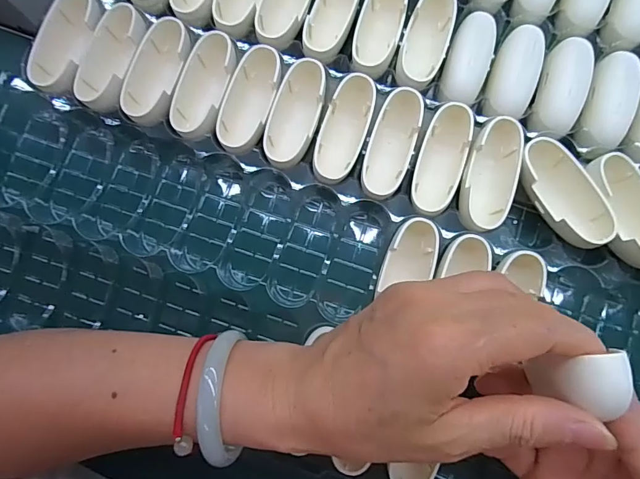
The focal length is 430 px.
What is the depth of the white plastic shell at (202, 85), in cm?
27.3
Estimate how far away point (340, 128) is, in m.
0.254
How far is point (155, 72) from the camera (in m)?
0.264
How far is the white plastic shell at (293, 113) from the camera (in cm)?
27.0
